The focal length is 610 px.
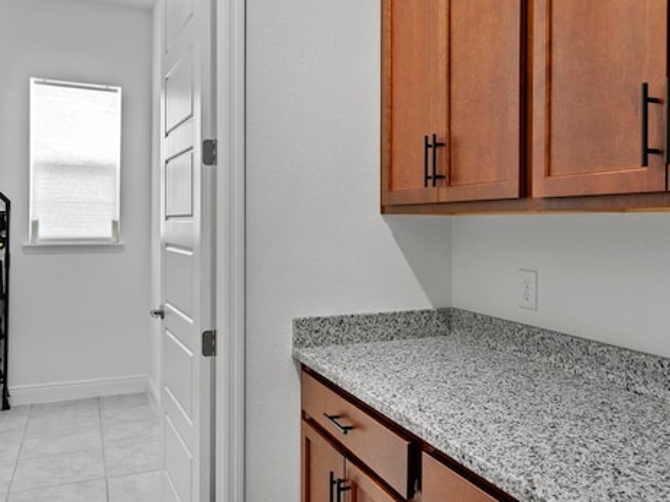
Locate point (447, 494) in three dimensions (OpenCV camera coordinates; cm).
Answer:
(21, 45, 113)

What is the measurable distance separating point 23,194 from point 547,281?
357 cm

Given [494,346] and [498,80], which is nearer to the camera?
[498,80]

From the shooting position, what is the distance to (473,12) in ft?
4.73

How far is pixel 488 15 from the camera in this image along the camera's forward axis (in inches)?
54.6

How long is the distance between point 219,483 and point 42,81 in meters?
3.21

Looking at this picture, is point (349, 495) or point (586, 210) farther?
point (349, 495)

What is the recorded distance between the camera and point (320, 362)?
5.42 feet

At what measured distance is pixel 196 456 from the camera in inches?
75.5

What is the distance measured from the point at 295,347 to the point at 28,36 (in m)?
3.30

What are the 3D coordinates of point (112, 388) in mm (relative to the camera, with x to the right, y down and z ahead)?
(-1549, 954, 4297)

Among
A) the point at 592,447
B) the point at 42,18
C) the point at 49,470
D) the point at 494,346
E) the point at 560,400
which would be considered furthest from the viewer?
the point at 42,18

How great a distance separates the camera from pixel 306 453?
1.80 meters

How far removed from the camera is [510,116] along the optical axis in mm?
1326

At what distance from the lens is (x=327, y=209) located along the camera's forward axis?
1844mm

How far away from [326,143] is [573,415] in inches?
40.9

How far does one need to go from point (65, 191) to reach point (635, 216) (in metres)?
3.70

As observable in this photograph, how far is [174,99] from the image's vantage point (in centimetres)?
225

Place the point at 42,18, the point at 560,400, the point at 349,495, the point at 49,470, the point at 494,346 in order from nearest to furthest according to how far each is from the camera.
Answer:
1. the point at 560,400
2. the point at 349,495
3. the point at 494,346
4. the point at 49,470
5. the point at 42,18

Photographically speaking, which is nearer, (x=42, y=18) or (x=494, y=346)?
(x=494, y=346)

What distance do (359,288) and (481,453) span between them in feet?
3.02

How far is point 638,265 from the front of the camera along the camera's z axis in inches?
54.4

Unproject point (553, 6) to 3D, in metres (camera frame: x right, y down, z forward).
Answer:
(0.45, -0.50, 1.21)
